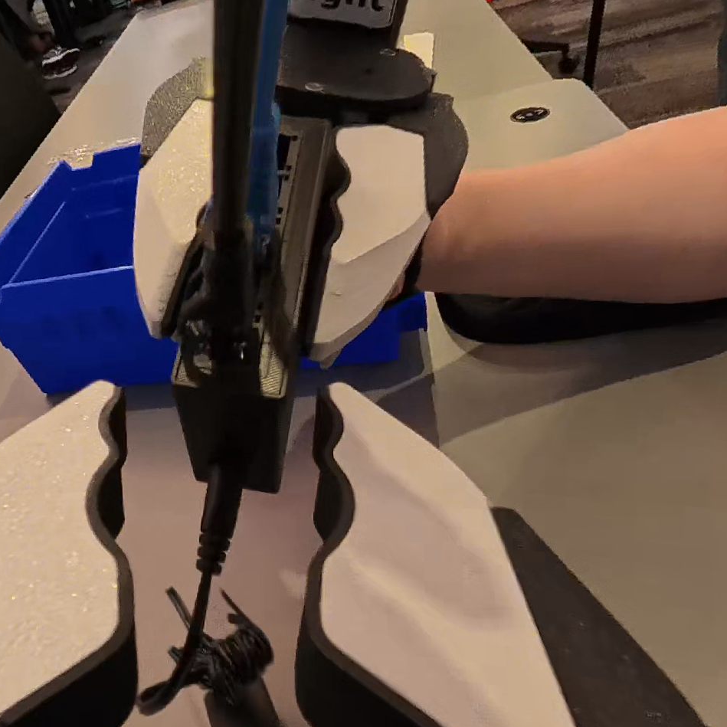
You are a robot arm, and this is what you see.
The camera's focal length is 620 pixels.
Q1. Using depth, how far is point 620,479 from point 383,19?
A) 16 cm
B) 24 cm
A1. B

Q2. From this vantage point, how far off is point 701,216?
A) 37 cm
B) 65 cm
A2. A

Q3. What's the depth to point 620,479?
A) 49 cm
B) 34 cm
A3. B

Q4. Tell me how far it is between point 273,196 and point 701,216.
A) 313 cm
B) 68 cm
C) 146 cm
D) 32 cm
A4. D

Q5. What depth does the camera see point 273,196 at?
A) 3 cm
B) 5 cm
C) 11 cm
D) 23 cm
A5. C

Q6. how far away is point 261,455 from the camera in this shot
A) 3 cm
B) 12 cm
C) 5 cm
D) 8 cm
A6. B

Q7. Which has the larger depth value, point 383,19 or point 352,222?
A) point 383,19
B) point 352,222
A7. A

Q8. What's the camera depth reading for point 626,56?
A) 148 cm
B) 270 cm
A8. B

